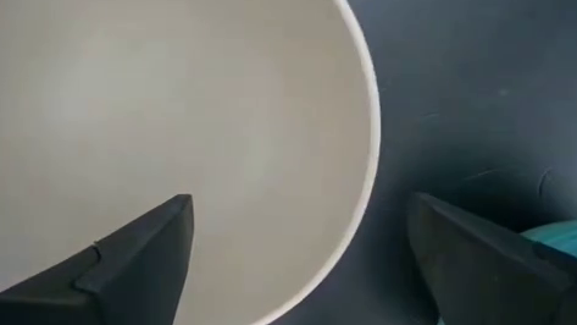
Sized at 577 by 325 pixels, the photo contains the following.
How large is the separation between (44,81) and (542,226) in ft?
0.766

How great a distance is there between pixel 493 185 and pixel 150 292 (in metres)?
0.175

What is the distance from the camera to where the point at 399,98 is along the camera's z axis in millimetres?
184

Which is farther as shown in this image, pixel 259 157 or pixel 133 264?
pixel 259 157

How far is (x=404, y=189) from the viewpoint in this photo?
0.196 meters

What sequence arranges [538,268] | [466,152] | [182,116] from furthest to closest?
[466,152] > [182,116] > [538,268]

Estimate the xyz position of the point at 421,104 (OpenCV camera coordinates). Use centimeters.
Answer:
(6.1, -2.7, 18.5)

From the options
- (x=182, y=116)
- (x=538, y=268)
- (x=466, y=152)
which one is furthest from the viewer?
(x=466, y=152)

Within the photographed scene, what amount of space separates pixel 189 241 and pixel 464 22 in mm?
152

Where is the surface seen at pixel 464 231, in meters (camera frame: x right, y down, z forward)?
(0.036, 0.014, 0.084)

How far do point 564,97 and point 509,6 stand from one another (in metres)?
0.050

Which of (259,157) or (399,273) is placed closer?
(259,157)

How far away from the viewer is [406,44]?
17.8cm

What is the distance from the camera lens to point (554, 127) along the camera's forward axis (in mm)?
189

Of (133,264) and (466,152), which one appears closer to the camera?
(133,264)

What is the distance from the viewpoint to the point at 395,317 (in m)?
0.212

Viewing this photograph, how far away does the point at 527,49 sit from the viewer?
0.181 m

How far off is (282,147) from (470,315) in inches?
3.81

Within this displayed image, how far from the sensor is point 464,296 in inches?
3.35

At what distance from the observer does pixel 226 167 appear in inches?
6.66

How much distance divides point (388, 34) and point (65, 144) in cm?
14.6

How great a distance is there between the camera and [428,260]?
98 mm

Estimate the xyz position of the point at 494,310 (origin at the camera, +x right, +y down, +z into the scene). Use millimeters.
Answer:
(38, 27, 76)
